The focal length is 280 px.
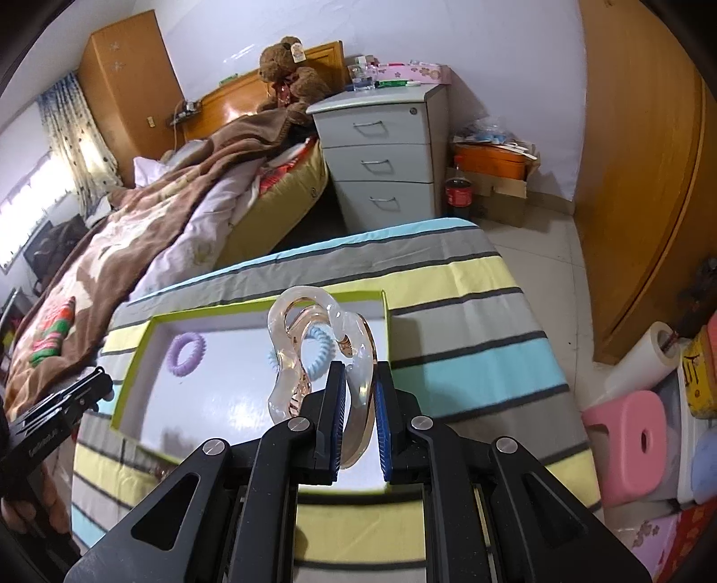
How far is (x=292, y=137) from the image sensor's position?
91.1 cm

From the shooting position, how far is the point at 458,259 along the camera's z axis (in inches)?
10.50

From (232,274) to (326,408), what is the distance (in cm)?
29.6

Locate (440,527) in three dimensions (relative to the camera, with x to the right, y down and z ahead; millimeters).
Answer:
(17, 45, 39)

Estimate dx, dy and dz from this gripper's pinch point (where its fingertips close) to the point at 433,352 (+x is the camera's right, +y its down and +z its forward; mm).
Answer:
(60, 4, 81)

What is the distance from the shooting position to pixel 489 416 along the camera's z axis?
0.166 metres

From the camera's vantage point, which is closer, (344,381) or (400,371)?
(344,381)

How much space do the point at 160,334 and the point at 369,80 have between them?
103.4 cm

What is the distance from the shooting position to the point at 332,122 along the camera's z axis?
76.7 cm

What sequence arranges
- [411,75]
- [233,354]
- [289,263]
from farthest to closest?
1. [411,75]
2. [289,263]
3. [233,354]

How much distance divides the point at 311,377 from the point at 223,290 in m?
0.180

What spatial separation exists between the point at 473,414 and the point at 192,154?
4.616 ft

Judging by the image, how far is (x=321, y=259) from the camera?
30.9cm

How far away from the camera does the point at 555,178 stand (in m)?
0.928

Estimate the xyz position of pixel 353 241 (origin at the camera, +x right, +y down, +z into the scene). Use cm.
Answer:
(-0.4, -7.0, 31.7)

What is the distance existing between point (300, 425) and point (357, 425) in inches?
1.75

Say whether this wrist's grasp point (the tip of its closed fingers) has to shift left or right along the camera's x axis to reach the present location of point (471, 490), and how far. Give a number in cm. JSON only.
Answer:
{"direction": "right", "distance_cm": 2.5}

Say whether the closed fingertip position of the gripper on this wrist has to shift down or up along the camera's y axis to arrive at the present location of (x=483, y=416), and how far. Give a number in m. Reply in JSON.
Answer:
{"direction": "down", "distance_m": 0.044}

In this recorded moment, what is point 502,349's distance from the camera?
0.642 feet

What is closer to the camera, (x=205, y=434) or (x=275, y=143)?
(x=205, y=434)

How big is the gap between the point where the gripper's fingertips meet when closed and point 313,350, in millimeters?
107

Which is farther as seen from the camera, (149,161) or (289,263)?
(149,161)

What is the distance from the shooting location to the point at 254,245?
0.770m

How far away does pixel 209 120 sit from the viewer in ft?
4.551

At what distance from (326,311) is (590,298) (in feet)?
3.291

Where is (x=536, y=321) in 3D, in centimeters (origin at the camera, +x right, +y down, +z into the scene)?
(15.6, 1.8, 20.2)

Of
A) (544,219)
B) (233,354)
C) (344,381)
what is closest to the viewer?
(344,381)
